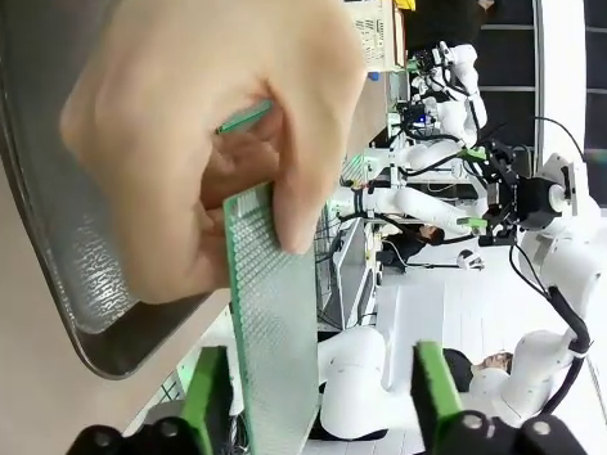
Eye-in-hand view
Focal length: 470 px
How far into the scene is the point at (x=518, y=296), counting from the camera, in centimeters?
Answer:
369.6 cm.
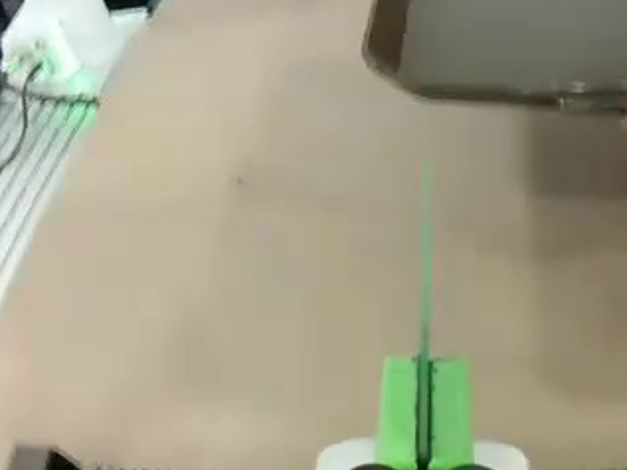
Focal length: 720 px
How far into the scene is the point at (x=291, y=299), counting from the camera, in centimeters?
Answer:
50.6 cm.
